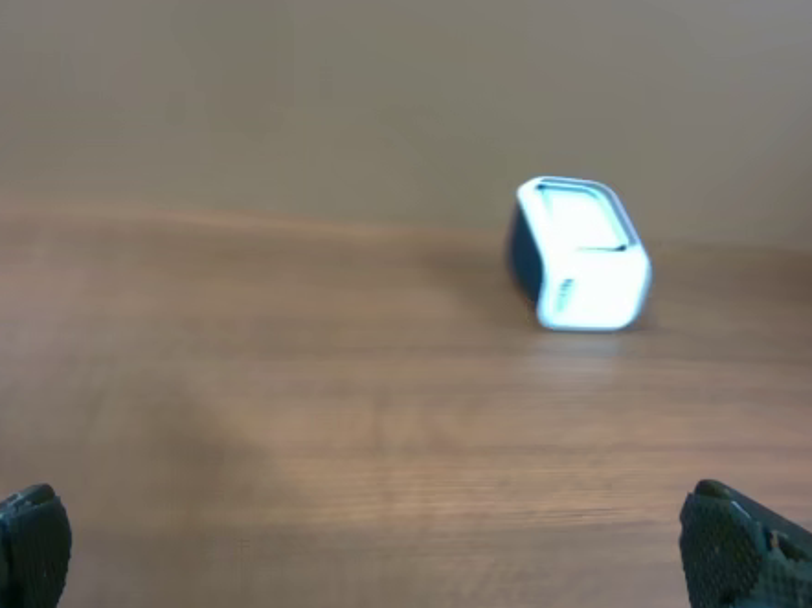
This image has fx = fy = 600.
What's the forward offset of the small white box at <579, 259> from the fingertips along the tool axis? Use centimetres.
37.2 cm

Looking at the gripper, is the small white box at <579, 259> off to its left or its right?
right

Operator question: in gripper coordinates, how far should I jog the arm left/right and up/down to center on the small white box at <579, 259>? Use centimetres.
15.9 cm to the right and 10.3 cm down

